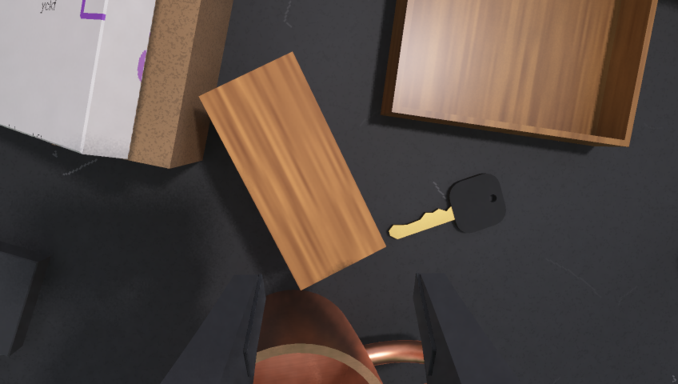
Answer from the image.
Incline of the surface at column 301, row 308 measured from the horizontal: 86 deg
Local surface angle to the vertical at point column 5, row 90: 51 deg
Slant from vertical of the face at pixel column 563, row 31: 90 deg
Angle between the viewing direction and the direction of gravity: 10 deg
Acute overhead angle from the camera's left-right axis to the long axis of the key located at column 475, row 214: 17 deg
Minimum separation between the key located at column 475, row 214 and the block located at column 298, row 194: 0.6 inches
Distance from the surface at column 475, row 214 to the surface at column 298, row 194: 4.2 inches
